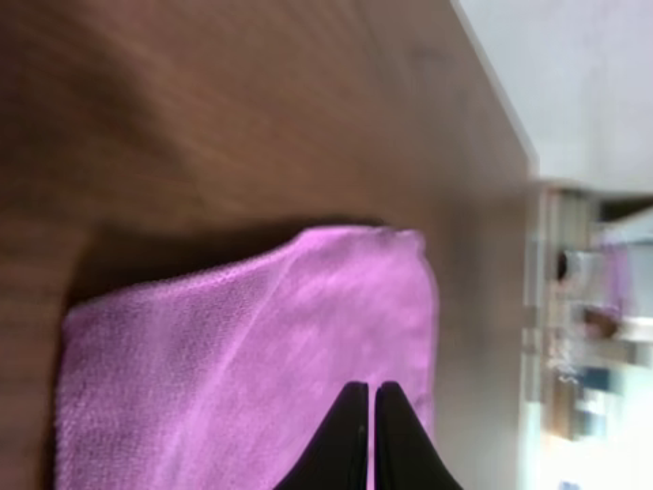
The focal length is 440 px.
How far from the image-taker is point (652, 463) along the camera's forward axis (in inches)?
87.94

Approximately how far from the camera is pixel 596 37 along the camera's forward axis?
0.52 metres

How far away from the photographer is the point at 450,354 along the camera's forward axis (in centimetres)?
46.0

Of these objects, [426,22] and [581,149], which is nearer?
[426,22]

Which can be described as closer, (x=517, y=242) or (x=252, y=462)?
(x=252, y=462)

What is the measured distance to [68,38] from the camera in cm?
13.6

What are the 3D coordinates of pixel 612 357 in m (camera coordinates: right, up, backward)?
(1.031, -0.405, -1.488)

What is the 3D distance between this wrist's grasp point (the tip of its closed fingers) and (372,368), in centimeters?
21.4

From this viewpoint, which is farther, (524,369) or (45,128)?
(524,369)

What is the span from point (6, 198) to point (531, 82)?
694 mm

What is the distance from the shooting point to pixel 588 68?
23.40 inches

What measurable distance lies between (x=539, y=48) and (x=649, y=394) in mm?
2602

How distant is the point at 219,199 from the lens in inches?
7.31

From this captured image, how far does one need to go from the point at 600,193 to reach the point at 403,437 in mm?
1437

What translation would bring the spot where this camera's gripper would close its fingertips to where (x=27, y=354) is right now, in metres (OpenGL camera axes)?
(-0.091, 0.004, -0.035)

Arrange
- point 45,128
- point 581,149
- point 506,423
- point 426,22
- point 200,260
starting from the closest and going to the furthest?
point 45,128 < point 200,260 < point 426,22 < point 506,423 < point 581,149

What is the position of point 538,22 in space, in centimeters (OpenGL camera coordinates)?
(25.5, 26.9, -50.7)

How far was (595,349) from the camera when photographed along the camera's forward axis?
1.52 m

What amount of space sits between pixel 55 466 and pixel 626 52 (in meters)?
0.71

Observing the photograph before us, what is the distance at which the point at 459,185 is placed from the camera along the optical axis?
1.528 feet

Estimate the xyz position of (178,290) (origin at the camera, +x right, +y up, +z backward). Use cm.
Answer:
(-5.2, -1.6, -16.5)

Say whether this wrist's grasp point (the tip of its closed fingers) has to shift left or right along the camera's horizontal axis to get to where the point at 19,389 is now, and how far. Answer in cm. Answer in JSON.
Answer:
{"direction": "left", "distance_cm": 9.2}

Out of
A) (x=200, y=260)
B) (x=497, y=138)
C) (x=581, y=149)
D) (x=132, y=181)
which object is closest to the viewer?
(x=132, y=181)

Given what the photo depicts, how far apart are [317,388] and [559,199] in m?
1.22

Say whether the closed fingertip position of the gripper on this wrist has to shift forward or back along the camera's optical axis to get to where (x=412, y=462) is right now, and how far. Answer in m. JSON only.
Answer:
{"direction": "back", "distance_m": 0.035}

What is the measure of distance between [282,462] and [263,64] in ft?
0.63

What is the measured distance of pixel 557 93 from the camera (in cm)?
67.1
